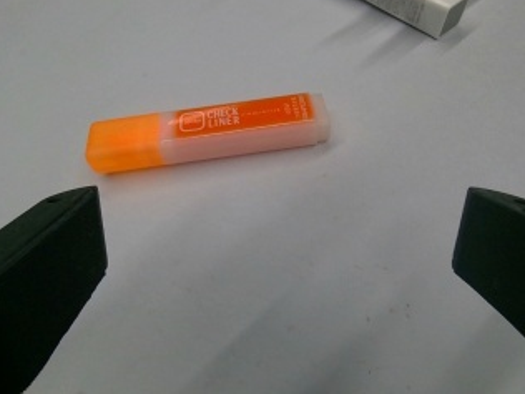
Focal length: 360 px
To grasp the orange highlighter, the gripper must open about 26 millimetres.
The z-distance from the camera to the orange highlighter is 171 millimetres.
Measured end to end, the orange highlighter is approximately 116 millimetres.
